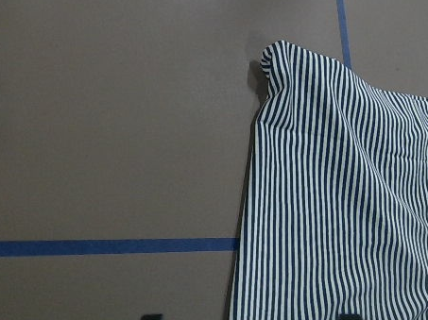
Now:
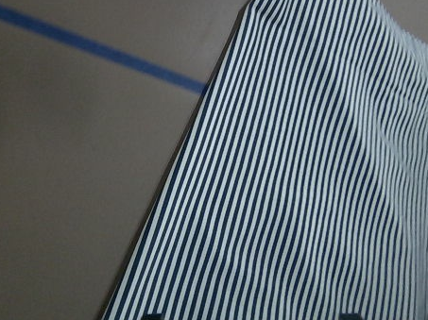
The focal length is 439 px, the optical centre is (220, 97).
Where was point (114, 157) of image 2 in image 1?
out of view
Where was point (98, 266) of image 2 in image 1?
out of view
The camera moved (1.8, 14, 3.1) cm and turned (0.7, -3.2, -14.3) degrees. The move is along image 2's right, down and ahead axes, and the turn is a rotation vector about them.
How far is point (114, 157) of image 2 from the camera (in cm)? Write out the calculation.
In image 1: out of view, so can't triangulate
Depth by eye ≈ 29.2 cm
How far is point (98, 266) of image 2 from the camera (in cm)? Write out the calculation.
In image 1: out of view, so can't triangulate
Depth by eye ≈ 27.4 cm
